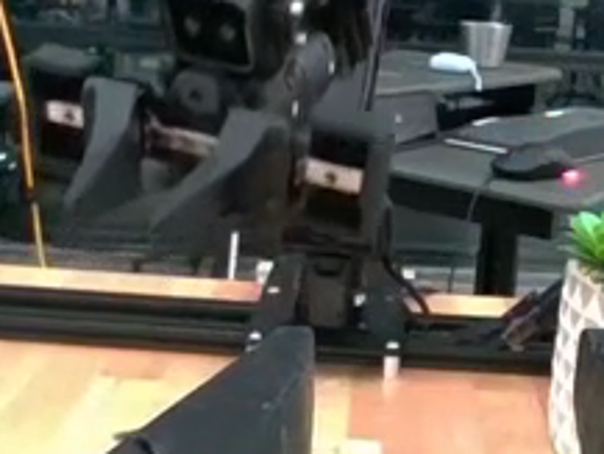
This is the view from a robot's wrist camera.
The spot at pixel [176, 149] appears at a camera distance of 44 centimetres.
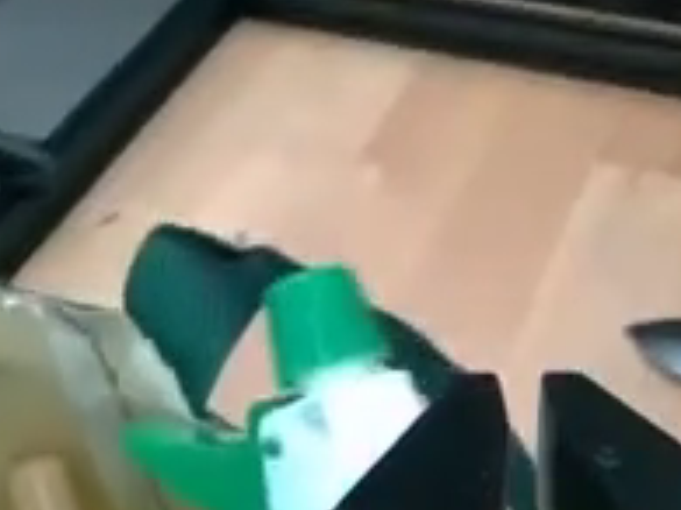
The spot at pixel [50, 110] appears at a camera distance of 197 centimetres.
